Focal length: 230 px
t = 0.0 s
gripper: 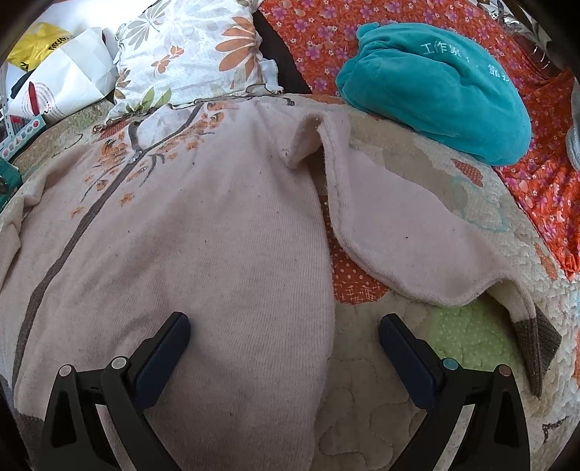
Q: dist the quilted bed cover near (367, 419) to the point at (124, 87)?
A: 26.8 in
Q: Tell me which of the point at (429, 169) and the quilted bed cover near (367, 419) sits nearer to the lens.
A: The quilted bed cover near (367, 419)
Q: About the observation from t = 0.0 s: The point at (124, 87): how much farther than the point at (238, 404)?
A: 10.8 in
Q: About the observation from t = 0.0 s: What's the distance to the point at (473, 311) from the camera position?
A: 4.2 in
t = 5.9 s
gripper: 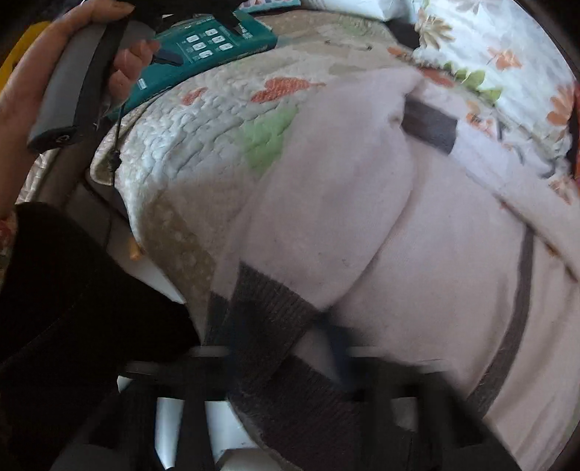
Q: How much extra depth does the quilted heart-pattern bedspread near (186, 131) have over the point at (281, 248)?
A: 3.6 in
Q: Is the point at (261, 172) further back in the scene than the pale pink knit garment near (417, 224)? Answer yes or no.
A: Yes
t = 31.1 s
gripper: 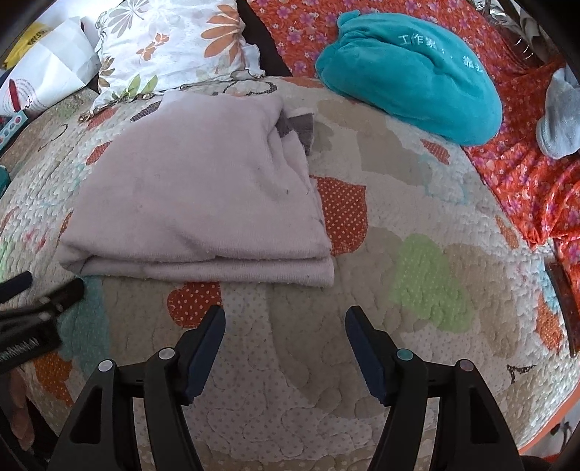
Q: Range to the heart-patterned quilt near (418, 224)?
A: 7.7 in
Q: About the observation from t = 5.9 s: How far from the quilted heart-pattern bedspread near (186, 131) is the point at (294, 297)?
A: 8.9 in
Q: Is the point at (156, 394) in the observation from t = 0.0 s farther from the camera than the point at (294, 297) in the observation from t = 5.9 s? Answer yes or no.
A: No
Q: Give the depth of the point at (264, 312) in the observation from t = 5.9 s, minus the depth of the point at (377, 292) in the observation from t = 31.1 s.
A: -1.2 in
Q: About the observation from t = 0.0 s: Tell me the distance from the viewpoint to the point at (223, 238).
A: 5.1 in
